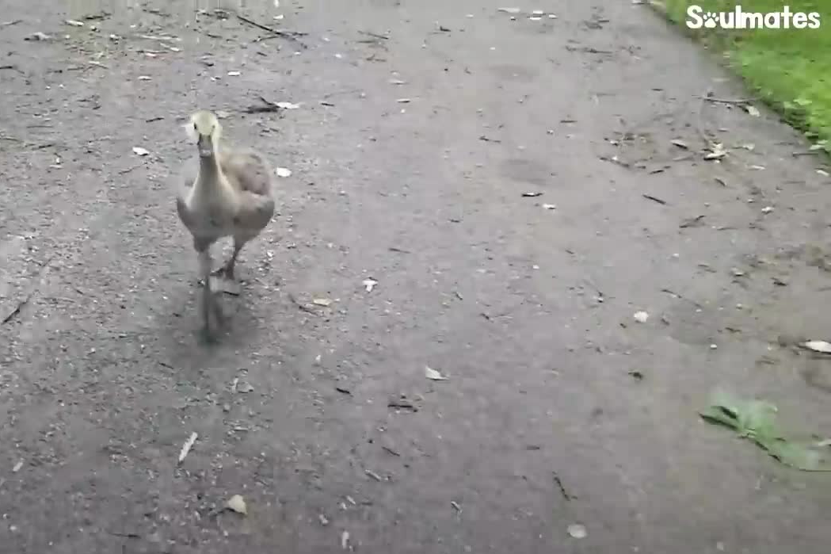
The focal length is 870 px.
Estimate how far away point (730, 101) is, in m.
4.59
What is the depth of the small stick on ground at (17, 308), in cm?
300.0
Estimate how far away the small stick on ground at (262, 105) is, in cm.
441.0
